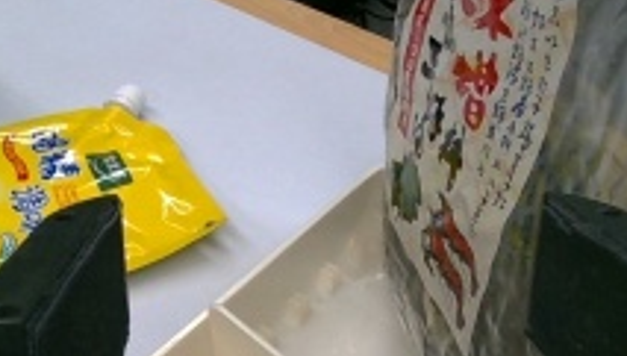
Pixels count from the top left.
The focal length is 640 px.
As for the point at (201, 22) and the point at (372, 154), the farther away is the point at (201, 22).
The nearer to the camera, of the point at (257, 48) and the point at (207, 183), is the point at (207, 183).
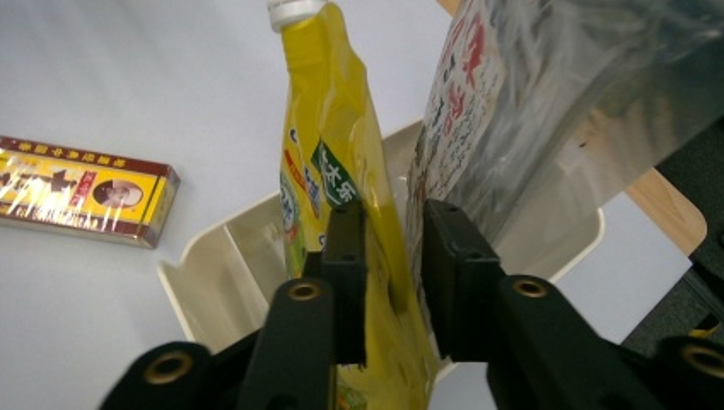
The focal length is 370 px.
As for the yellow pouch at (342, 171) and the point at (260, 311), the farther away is the point at (260, 311).
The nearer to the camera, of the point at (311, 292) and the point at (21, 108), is the point at (311, 292).
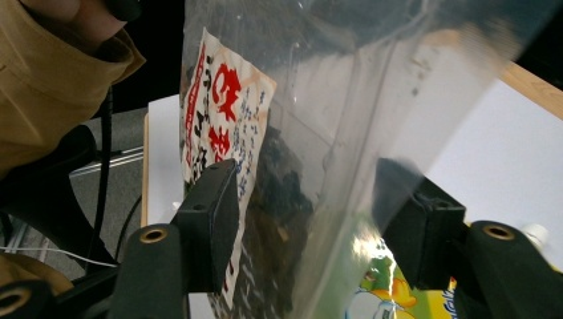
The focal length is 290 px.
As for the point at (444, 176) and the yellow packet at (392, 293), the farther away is the point at (444, 176).
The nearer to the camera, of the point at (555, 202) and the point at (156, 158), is the point at (555, 202).
